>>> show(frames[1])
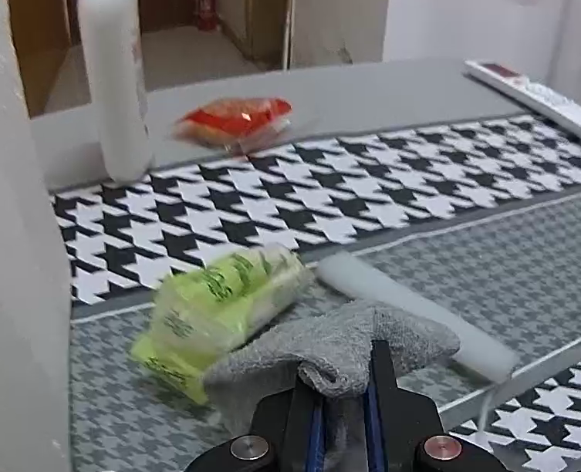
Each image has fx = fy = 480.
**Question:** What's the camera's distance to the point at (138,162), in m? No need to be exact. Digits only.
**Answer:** 0.32

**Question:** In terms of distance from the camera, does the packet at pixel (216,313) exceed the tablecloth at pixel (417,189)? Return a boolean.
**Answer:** False

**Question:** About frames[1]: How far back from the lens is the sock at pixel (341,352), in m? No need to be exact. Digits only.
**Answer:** 0.10

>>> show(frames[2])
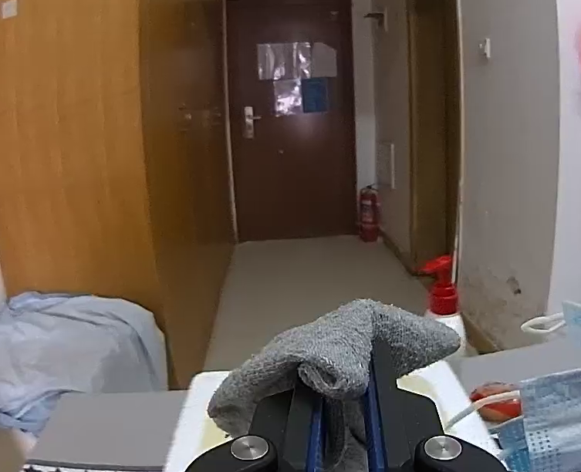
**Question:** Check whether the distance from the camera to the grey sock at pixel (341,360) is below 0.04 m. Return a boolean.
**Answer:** False

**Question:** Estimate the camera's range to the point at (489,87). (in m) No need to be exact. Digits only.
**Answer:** 1.75

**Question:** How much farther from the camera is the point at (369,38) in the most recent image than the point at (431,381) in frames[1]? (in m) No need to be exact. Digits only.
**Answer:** 3.49

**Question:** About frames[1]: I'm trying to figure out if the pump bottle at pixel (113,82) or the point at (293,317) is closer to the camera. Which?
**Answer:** point at (293,317)

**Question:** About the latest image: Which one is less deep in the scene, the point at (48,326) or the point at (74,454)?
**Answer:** point at (74,454)

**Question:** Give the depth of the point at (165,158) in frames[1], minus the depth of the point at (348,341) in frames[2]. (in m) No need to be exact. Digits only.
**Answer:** 0.24

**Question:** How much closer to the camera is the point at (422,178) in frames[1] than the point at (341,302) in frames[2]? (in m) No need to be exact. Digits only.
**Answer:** 2.42

